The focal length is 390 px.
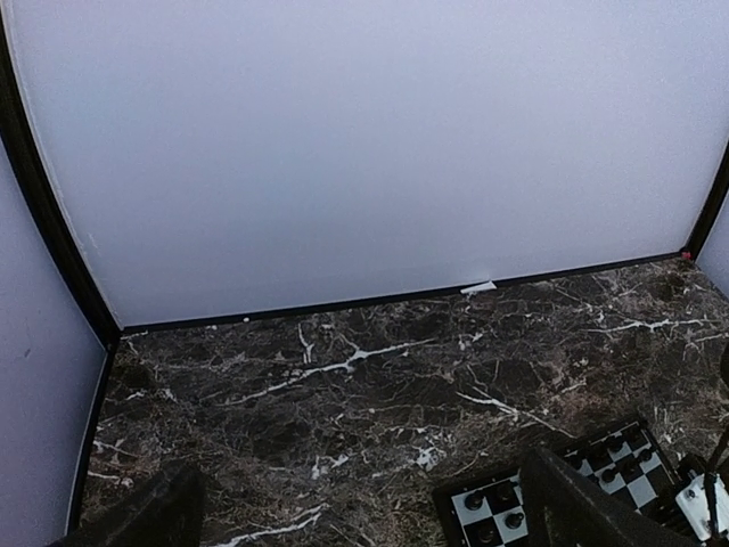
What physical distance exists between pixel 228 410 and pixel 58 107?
0.42 m

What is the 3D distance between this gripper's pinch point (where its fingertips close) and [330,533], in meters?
0.30

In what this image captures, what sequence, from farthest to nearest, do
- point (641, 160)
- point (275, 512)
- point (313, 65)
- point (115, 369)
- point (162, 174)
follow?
point (641, 160)
point (115, 369)
point (162, 174)
point (313, 65)
point (275, 512)

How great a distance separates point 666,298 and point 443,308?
1.431 feet

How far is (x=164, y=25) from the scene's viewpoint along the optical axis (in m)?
0.32

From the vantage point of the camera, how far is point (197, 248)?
1.629 ft

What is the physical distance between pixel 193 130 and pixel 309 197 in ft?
0.54

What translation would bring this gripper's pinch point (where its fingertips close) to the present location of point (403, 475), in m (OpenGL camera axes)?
(0.048, -0.154, -0.275)

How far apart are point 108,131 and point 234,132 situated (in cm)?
15.5

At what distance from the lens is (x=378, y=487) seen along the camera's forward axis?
35.9 centimetres

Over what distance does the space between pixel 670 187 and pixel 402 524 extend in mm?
732

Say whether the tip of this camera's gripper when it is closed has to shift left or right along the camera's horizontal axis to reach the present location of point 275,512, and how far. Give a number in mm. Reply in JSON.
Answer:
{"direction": "left", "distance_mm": 82}

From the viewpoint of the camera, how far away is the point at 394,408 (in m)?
0.43

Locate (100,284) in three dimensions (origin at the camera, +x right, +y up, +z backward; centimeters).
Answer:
(-37.9, -1.4, -50.0)

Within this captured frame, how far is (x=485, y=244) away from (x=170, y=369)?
1.610ft

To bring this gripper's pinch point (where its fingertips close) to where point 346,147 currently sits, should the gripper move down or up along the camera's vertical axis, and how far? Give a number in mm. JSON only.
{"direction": "up", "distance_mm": 204}

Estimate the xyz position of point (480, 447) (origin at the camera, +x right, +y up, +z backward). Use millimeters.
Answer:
(138, -190, -388)

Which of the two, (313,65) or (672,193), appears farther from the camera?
(672,193)

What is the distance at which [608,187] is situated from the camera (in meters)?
0.54

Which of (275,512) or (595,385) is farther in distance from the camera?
(595,385)

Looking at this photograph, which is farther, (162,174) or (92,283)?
(92,283)

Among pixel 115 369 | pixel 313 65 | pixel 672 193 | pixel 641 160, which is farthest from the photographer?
pixel 672 193

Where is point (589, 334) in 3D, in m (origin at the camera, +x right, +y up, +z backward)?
(0.346, -0.088, -0.501)

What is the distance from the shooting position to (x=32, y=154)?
1.152 feet

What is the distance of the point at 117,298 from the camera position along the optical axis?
0.52 m

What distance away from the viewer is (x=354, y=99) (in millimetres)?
411

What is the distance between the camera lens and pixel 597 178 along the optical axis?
0.53 meters
